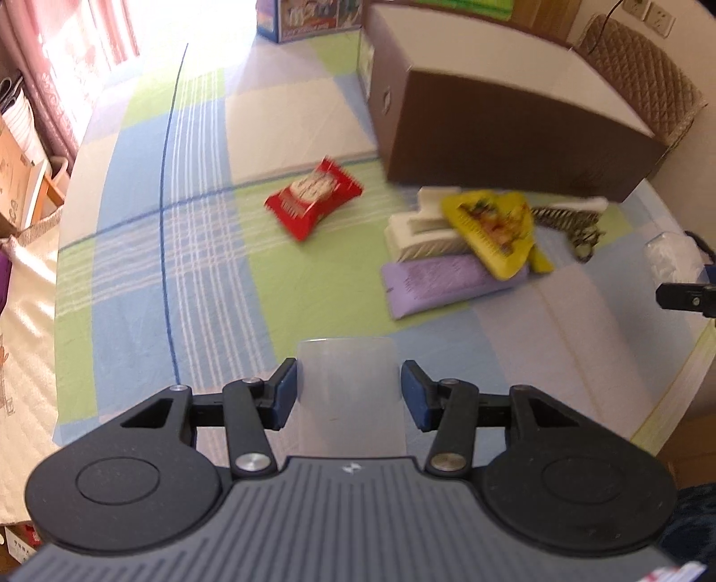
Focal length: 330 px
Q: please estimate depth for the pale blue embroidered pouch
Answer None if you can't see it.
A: None
